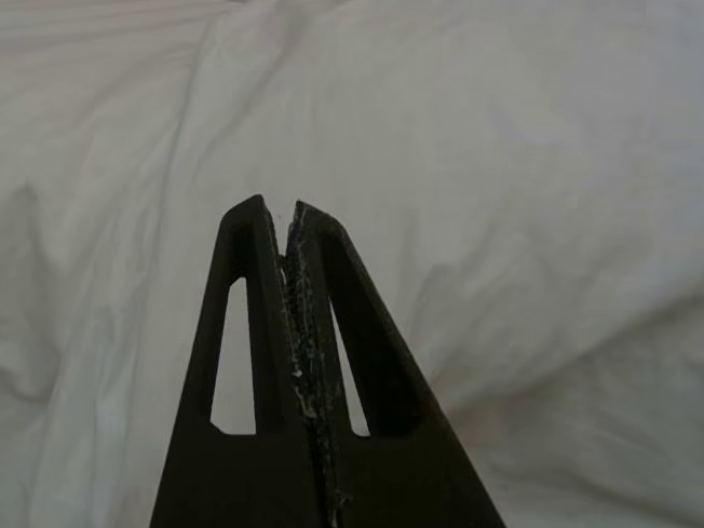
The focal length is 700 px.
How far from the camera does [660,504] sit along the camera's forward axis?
0.492 m

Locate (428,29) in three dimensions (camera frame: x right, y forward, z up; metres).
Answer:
(0.048, 0.469, 0.155)

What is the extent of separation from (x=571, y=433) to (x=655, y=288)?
123 millimetres

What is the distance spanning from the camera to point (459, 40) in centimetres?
45.9

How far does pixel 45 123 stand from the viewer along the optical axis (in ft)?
1.444

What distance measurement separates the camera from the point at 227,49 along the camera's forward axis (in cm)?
48.2

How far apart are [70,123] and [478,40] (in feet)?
0.898

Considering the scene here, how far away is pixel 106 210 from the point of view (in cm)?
41.3

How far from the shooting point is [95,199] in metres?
0.415

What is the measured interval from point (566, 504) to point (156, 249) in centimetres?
33.0

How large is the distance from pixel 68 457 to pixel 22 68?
0.296 metres

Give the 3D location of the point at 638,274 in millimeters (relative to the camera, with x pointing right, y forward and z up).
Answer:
(148, 394, -5)

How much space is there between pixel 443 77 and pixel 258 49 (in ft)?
0.436

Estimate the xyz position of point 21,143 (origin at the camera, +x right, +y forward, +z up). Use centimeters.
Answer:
(-21.9, 42.6, 8.0)

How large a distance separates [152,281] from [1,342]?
121 millimetres

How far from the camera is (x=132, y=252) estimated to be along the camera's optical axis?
1.321 feet

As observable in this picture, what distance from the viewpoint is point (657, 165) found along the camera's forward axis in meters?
0.406

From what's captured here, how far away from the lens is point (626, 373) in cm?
45.1
